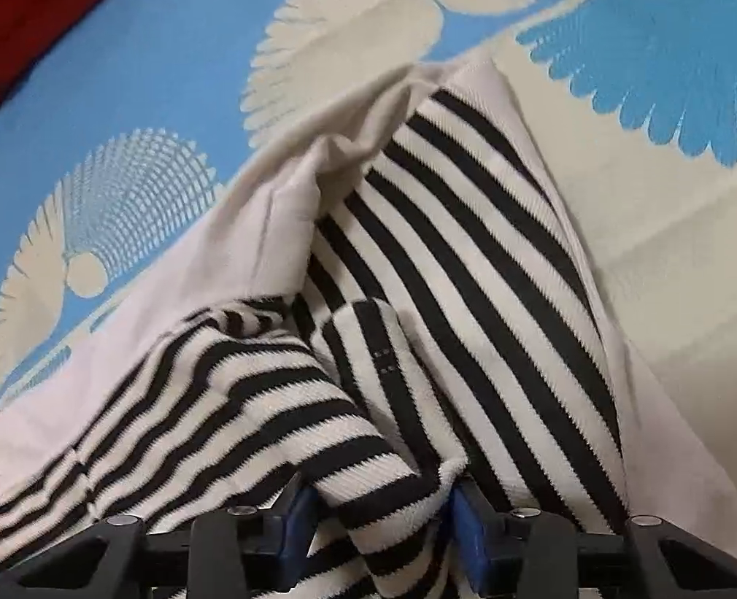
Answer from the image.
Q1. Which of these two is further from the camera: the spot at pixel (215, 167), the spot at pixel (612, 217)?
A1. spot at pixel (215, 167)

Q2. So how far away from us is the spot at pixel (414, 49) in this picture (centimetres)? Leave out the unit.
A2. 27.0

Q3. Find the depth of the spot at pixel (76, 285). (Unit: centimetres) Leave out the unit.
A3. 34.3

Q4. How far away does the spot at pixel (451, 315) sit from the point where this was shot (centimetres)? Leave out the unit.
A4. 19.1

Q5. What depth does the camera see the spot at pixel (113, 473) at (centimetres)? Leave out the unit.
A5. 19.9

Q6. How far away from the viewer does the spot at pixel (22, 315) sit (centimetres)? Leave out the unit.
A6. 37.1

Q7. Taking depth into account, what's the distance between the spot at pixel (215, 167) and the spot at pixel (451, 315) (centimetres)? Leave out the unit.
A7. 18.7

